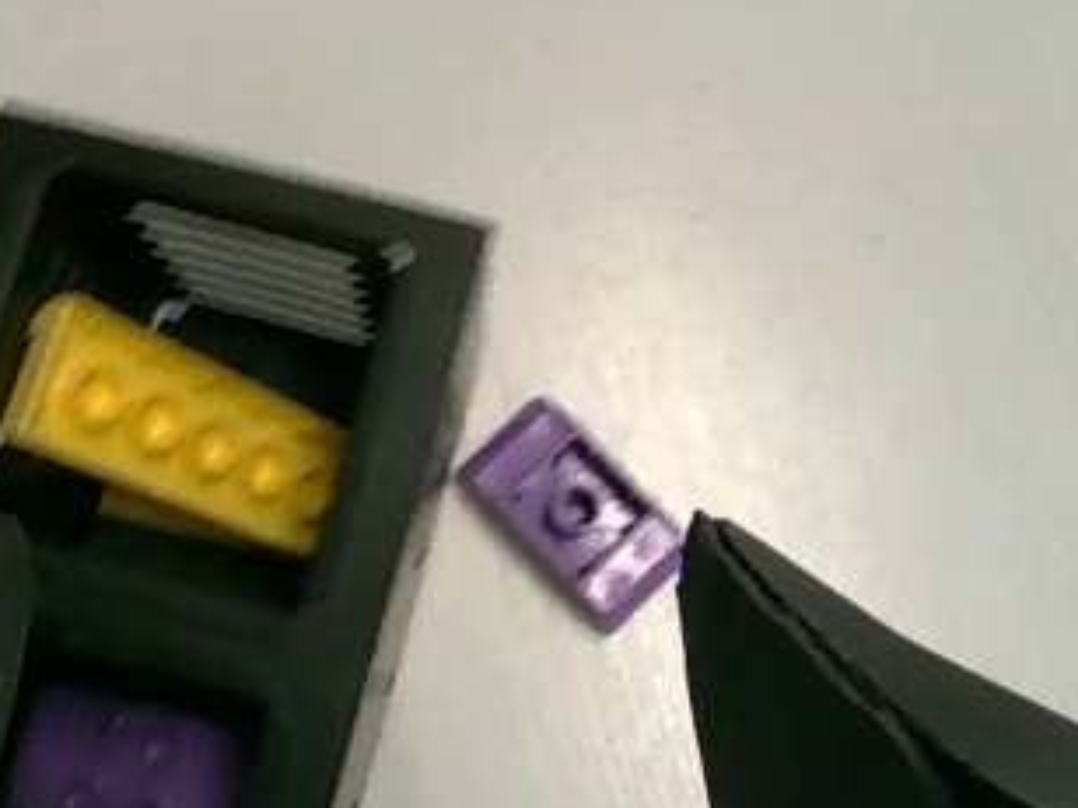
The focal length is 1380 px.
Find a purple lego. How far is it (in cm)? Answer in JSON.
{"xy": [537, 477], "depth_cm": 38.1}
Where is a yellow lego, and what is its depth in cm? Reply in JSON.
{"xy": [124, 407], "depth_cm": 30.2}
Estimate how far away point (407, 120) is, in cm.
42.0
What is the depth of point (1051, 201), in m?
0.41
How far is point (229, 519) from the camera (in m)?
0.32
